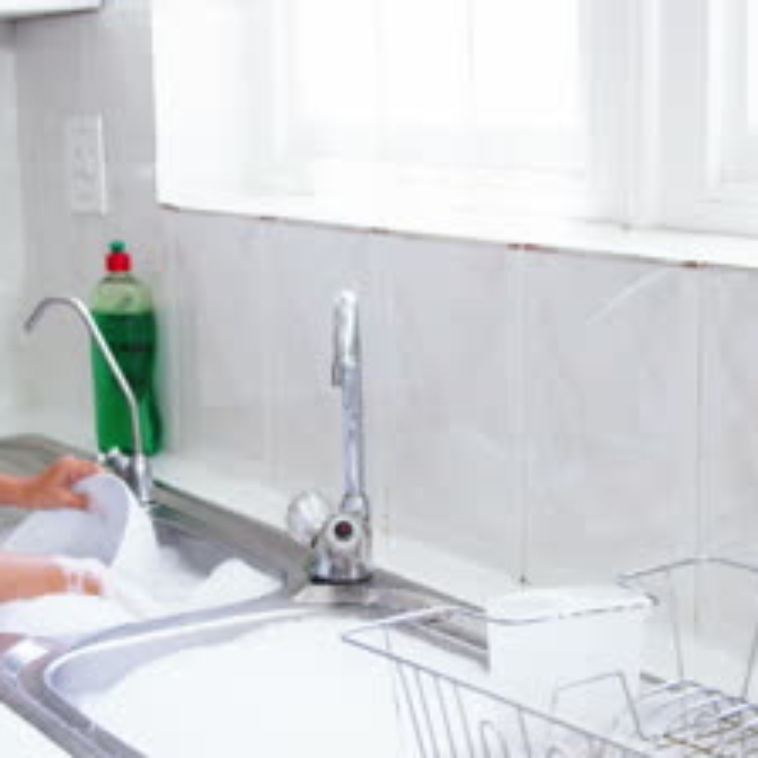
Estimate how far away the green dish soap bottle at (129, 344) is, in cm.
222.3
